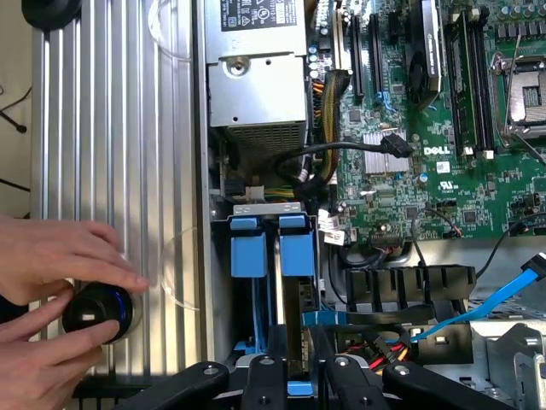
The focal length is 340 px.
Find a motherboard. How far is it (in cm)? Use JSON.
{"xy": [438, 83], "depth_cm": 28.9}
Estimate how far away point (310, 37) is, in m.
0.369
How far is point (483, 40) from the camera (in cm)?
35.3
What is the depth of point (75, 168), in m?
0.407
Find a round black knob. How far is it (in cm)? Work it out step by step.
Pixel: (101, 302)
Edges: (69, 303), (137, 321)
Size in the image = √((137 - 69)² + (321 - 303)²) = 70 px
Actual size ≈ 7.1 cm
Depth = focal length · actual size / size in the image = 340 · 7.1 / 70 = 34.5 cm
